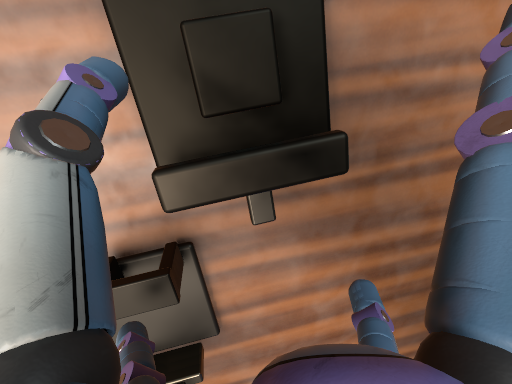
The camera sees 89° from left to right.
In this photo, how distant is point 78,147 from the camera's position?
76 millimetres

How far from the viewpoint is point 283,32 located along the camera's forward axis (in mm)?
227

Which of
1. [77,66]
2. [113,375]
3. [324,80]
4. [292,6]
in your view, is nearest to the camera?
[113,375]

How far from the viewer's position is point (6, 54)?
0.216 metres

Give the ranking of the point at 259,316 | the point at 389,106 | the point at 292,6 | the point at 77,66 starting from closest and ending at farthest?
the point at 77,66 → the point at 292,6 → the point at 389,106 → the point at 259,316

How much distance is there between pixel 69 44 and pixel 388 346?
0.324 meters

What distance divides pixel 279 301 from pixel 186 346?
0.444 feet

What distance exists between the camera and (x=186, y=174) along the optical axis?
0.693 feet

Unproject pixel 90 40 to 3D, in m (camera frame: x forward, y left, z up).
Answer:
(0.222, 0.140, 0.129)

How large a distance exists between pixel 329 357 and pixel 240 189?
19.5 centimetres

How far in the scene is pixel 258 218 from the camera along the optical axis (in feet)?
0.801

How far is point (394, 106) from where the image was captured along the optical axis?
0.952 ft

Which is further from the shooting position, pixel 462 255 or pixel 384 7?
pixel 384 7

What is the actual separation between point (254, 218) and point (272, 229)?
84 mm

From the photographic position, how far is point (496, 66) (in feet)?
0.270

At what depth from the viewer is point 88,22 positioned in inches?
8.57

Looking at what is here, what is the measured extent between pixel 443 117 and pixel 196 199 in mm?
297

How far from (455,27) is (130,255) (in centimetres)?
42.5

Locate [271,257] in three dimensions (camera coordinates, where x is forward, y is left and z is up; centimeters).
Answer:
(33.6, -2.0, -8.4)

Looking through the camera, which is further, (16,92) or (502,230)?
(16,92)

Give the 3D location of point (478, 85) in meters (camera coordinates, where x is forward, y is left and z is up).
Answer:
(0.298, -0.253, 0.121)

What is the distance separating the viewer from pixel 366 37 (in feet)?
0.850
